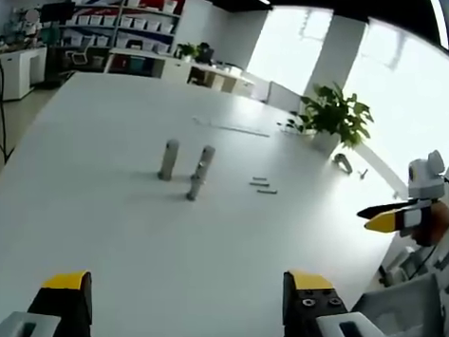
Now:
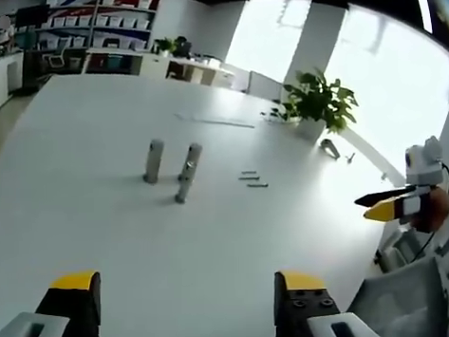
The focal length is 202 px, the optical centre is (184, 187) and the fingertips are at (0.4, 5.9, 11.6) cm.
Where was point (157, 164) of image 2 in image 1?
[171, 163]
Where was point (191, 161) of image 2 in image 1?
[203, 162]
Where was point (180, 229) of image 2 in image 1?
[188, 225]
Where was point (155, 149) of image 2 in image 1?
[171, 148]
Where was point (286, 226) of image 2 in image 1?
[292, 232]
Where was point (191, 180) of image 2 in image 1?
[202, 180]
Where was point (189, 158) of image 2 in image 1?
[202, 159]
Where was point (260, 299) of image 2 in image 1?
[263, 300]
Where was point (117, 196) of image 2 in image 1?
[130, 189]
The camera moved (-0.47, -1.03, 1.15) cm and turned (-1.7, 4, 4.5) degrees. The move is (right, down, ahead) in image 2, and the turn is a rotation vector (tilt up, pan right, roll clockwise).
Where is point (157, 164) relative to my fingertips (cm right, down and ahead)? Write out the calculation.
Match in image 1: (171, 163)
Lens distortion: small
Corrected for the turn = (171, 163) rotated by (1.7, -4, -4.5) degrees = (155, 158)
Parallax in y = 158 − 164 = -6 px, too small to triangulate
Depth ≈ 29.0 cm
Right of the camera = (x − centre x) × depth ÷ focal length = (157 − 184) × 29.0 ÷ 202 = -3.9 cm
Down from the camera = (y − centre y) × depth ÷ focal length = (164 − 187) × 29.0 ÷ 202 = -3.3 cm
Offset = (right, down, depth) − fingertips = (-3.9, -3.3, 29.0) − (0.4, 5.9, 11.6) = (-4.3, -9.2, 17.4) cm
Would closing now pinch that exact spot? no
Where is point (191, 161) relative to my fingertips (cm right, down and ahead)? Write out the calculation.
Match in image 1: (203, 162)
Lens distortion: small
Corrected for the turn = (203, 162) rotated by (1.7, -4, -4.5) degrees = (187, 155)
Parallax in y = 155 − 161 = -6 px, too small to triangulate
Depth ≈ 29.9 cm
Right of the camera = (x − centre x) × depth ÷ focal length = (191 − 184) × 29.9 ÷ 202 = 1.0 cm
Down from the camera = (y − centre y) × depth ÷ focal length = (161 − 187) × 29.9 ÷ 202 = -3.8 cm
Offset = (right, down, depth) − fingertips = (1.0, -3.8, 29.9) − (0.4, 5.9, 11.6) = (0.6, -9.7, 18.3) cm
Would closing now pinch that exact spot? no
